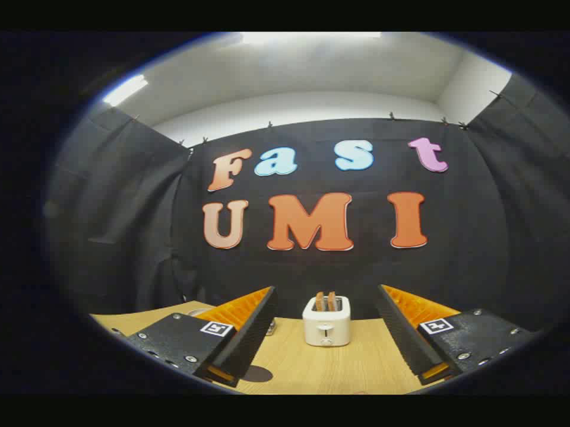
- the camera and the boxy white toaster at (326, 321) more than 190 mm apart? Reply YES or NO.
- YES
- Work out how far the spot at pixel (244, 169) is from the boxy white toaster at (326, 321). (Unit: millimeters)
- 999 mm
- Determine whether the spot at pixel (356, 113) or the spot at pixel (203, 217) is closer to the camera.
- the spot at pixel (203, 217)
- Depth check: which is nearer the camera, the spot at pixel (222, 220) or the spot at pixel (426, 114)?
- the spot at pixel (222, 220)
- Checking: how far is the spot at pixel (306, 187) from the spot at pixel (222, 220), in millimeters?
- 543 mm
